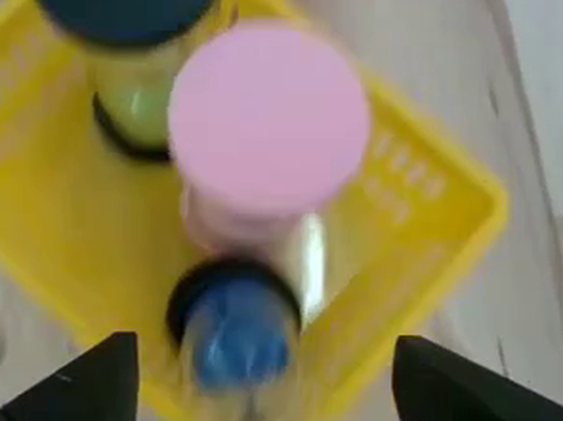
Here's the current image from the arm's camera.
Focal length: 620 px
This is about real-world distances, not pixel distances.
How far are the point at 533,29 and the point at 525,290 from each other? Tell me briefly.
The distance is about 10.4 cm.
At what distance from the camera does the point at 88,381 appear? Tell me briefly.
Close to 8.0 cm.
Tell me the distance between the point at 497,189 and the point at 119,235. Tell me briefly.
Close to 12.9 cm.
If I'm looking through this camera, how far away is the point at 119,235? Tell me briefly.
Approximately 22.7 cm.
